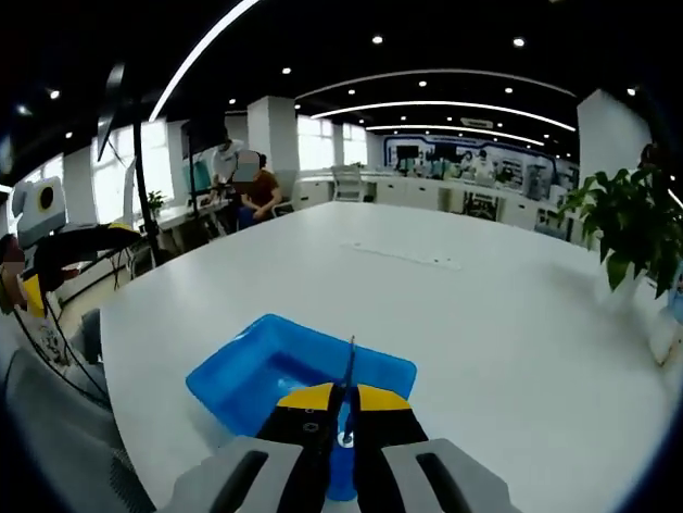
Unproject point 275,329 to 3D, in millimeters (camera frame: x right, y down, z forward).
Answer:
(-71, 78, 230)

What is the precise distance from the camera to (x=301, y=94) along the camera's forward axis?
357.6 cm

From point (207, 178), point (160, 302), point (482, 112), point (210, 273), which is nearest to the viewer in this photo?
point (160, 302)

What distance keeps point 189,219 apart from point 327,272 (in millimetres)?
1921

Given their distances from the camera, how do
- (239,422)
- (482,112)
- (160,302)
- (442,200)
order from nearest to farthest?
(239,422)
(160,302)
(442,200)
(482,112)

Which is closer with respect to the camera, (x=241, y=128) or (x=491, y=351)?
(x=491, y=351)

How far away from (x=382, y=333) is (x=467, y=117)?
6128 mm

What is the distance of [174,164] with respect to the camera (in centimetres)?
319.8

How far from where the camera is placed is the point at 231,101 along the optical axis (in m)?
3.242

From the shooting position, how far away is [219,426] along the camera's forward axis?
14.9 cm

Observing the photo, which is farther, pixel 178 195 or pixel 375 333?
pixel 178 195

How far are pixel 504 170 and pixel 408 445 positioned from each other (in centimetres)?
667.5

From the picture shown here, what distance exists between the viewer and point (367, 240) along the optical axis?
603 mm

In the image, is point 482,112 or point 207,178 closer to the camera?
point 207,178

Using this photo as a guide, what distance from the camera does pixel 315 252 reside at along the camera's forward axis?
1.782 ft

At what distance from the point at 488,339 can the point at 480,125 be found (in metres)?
6.049

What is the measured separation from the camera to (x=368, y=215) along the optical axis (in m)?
0.890

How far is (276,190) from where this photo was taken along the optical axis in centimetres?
209.2

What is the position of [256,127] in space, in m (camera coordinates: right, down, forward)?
(-1.522, -2.362, 3.487)

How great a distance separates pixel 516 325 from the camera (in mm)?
253

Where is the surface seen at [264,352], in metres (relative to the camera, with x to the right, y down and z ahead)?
(-0.086, 0.105, 0.227)

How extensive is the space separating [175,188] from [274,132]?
6.950 ft

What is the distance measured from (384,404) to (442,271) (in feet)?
1.300
